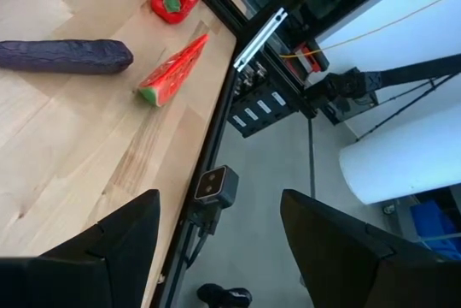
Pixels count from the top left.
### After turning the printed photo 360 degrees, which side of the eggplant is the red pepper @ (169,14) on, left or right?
right

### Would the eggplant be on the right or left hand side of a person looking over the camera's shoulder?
left

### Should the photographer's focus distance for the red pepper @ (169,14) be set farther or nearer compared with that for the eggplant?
farther

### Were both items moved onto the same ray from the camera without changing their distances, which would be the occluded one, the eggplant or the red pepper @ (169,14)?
the red pepper

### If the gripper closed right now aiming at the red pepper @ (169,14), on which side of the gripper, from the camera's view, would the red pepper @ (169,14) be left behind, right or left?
left

